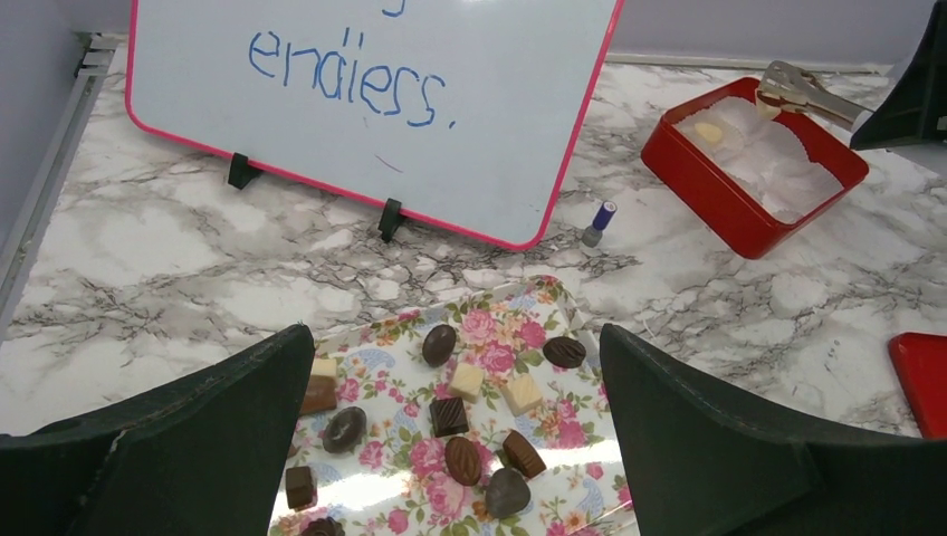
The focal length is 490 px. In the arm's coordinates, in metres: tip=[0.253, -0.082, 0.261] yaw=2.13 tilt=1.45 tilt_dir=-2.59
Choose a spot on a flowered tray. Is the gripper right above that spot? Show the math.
Flowered tray: pixel (389, 491)
Going straight down, the gripper lands at: (419, 483)
Offset right in the image ≈ -0.021 m
Offset up in the image ≈ -0.006 m
Image right, in the arm's axes = (cos(yaw), sin(yaw)) = (cos(2.13), sin(2.13)) = (-0.531, 0.848)
Image up, in the arm's axes = (-sin(yaw), cos(yaw)) = (-0.848, -0.531)
Move = offset right × image right + offset up × image up = -0.021 × (-0.531, 0.848) + (-0.006) × (-0.848, -0.531) = (0.016, -0.015) m
New position = tip + move = (0.253, -0.082) + (0.016, -0.015) = (0.269, -0.097) m
Distance to move = √(0.016² + (-0.015)²) = 0.022 m
Lined up (within 0.02 m)? 0.022 ≥ 0.02, so no
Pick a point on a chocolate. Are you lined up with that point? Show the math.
Chocolate: pixel (346, 424)
Going straight down, the gripper lands at: (419, 483)
Offset right in the image ≈ -0.055 m
Offset up in the image ≈ 0.035 m
Image right, in the arm's axes = (cos(yaw), sin(yaw)) = (cos(2.13), sin(2.13)) = (-0.531, 0.848)
Image up, in the arm's axes = (-sin(yaw), cos(yaw)) = (-0.848, -0.531)
Move = offset right × image right + offset up × image up = -0.055 × (-0.531, 0.848) + 0.035 × (-0.848, -0.531) = (0.000, -0.065) m
New position = tip + move = (0.253, -0.082) + (0.000, -0.065) = (0.253, -0.147) m
Distance to move = √(0.000² + (-0.065)²) = 0.065 m
Lined up (within 0.02 m)? 0.065 ≥ 0.02, so no
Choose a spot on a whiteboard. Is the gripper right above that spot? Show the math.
Whiteboard: pixel (409, 101)
Going straight down, the gripper lands at: (419, 483)
Offset right in the image ≈ -0.032 m
Offset up in the image ≈ 0.294 m
Image right, in the arm's axes = (cos(yaw), sin(yaw)) = (cos(2.13), sin(2.13)) = (-0.531, 0.848)
Image up, in the arm's axes = (-sin(yaw), cos(yaw)) = (-0.848, -0.531)
Move = offset right × image right + offset up × image up = -0.032 × (-0.531, 0.848) + 0.294 × (-0.848, -0.531) = (-0.232, -0.183) m
New position = tip + move = (0.253, -0.082) + (-0.232, -0.183) = (0.021, -0.265) m
Distance to move = √((-0.232)² + (-0.183)²) = 0.295 m
Lined up (within 0.02 m)? 0.295 ≥ 0.02, so no
